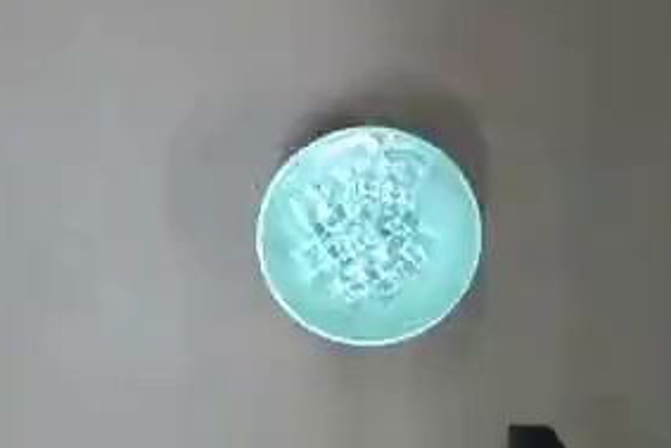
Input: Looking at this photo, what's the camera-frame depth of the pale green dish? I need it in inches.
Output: 23.4in
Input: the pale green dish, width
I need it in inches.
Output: 5.4in
